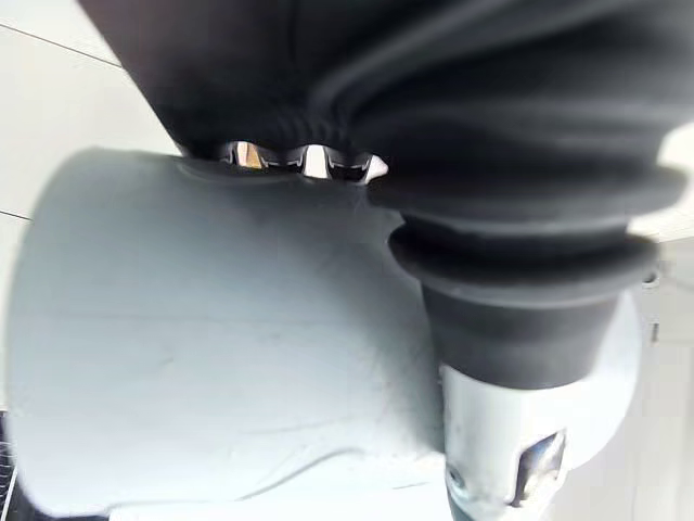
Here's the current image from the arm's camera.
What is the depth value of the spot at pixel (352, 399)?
Maybe 7.4 centimetres.

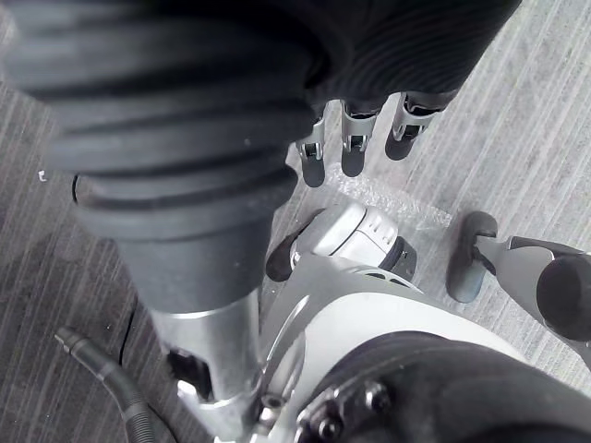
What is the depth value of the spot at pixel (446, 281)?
Maybe 64.4 centimetres.

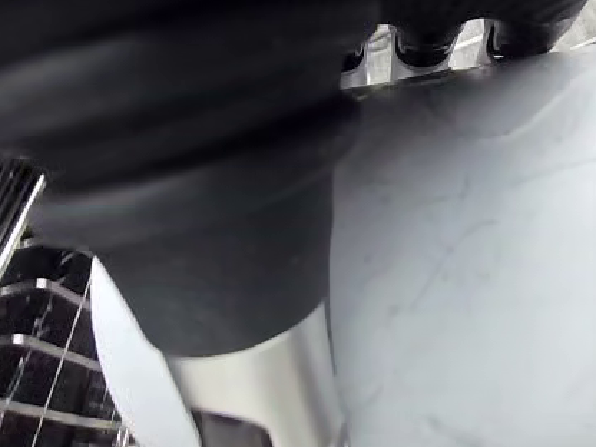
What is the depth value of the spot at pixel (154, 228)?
Maybe 5.6 centimetres.

